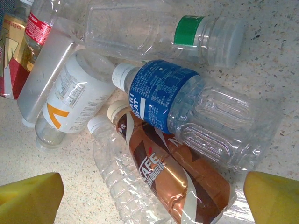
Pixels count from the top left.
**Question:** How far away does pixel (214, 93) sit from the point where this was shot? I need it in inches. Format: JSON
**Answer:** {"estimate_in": 5.4}

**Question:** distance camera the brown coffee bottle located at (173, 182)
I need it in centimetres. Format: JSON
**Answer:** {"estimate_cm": 15.4}

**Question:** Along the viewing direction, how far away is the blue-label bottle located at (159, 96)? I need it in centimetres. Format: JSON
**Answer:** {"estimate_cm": 15.2}

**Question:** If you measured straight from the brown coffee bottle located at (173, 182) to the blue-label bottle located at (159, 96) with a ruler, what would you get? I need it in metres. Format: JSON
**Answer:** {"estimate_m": 0.074}

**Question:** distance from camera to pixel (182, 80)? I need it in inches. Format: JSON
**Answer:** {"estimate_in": 5.9}

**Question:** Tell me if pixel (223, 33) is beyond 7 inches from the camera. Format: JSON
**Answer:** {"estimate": false}

